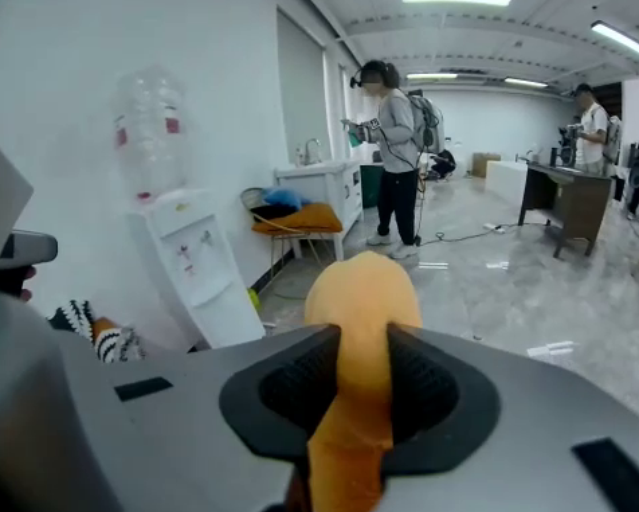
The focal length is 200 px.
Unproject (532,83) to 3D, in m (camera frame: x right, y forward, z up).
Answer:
(5.073, 2.125, 4.163)

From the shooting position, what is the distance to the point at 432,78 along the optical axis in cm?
339.4

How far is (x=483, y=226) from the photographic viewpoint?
1.847m

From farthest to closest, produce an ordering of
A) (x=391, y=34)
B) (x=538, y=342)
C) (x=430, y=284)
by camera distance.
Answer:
(x=391, y=34)
(x=430, y=284)
(x=538, y=342)

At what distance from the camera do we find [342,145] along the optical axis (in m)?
3.340

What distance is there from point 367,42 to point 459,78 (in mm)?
2856

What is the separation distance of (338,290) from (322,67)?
3.730 metres

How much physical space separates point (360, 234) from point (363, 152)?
305.3 cm

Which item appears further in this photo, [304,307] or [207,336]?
[304,307]

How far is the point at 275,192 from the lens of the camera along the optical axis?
52.31 inches

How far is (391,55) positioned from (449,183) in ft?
10.697

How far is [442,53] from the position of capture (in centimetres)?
240.5

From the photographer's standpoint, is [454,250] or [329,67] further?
[329,67]

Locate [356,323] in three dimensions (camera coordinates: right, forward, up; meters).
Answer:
(0.018, 0.105, -0.035)

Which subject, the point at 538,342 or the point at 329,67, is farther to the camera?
the point at 329,67

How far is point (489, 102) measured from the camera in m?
3.088

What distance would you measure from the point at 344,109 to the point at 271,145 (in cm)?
261.0

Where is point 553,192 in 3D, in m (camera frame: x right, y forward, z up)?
(2.537, 1.241, 0.604)

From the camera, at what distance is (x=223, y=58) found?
35.60 inches

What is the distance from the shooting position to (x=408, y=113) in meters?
1.044

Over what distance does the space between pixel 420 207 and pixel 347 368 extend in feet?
10.210

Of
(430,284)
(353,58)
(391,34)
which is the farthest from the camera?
(353,58)

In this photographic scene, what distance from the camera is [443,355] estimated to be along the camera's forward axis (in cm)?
6.7
